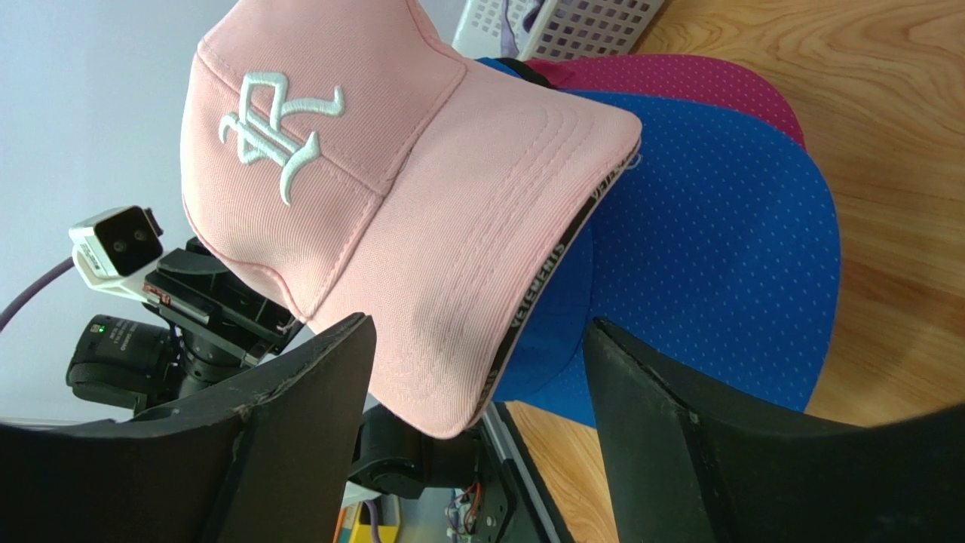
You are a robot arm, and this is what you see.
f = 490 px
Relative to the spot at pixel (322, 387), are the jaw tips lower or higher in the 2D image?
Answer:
higher
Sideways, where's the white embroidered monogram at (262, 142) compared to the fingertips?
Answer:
2.9 inches left
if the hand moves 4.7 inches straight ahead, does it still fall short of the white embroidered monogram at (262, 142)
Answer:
nope
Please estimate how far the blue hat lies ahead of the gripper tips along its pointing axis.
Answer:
0.8 inches
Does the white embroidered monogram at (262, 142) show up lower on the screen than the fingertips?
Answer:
nope
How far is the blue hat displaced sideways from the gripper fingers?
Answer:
2.9 inches right
